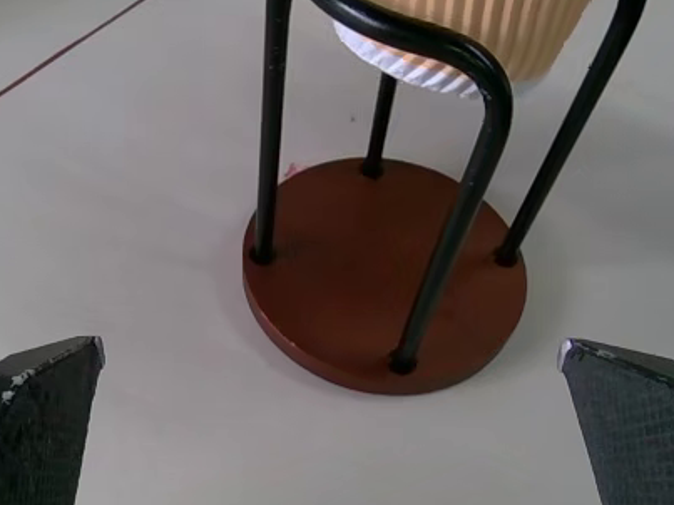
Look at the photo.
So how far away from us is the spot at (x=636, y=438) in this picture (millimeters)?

84 millimeters

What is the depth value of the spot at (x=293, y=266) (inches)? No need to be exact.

9 inches

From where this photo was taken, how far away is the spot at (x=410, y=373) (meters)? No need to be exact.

0.21 meters

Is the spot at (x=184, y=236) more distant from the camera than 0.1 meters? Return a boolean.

true

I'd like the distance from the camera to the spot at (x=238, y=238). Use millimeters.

241 millimeters

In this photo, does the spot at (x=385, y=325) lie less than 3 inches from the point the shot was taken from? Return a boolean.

false

